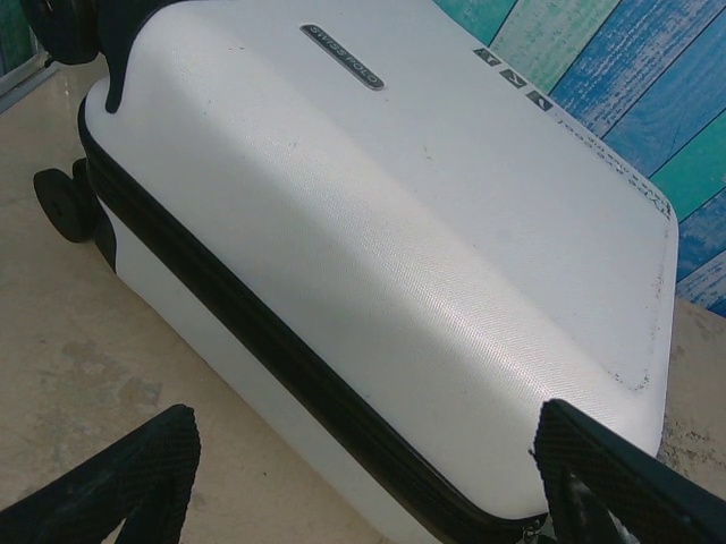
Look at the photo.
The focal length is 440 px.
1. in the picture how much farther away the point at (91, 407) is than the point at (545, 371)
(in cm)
About 10.7 centimetres.
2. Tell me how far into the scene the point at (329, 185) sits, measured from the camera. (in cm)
About 19.8 centimetres.
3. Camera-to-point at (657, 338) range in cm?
About 21.8 centimetres.
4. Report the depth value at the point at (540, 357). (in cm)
About 18.5 centimetres.
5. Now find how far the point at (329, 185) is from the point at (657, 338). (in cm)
About 17.8 centimetres.
